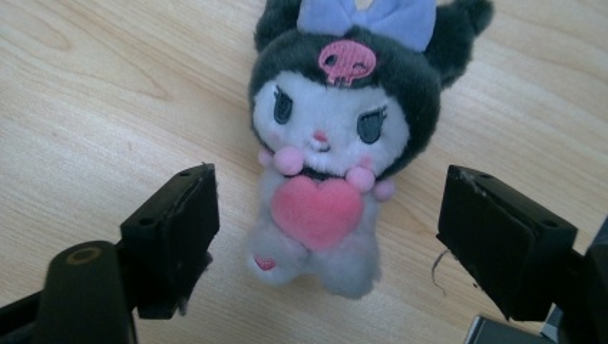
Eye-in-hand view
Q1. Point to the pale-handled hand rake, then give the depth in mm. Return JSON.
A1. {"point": null, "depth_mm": null}

Q2. Does the point at (390, 40) sit beyond the 200 millimeters mark from the camera? Return JSON.
A2. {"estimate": false}

Q3. Give a pixel on a small plush toy, and its distance along the optical axis in mm. Return JSON.
A3. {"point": [337, 164], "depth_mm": 108}

Q4. Which sits in front relative to the camera, the point at (422, 209) or the point at (400, 23)? Return JSON.
A4. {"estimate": "point at (400, 23)"}

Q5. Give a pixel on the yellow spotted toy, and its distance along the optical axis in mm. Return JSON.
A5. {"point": null, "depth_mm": null}

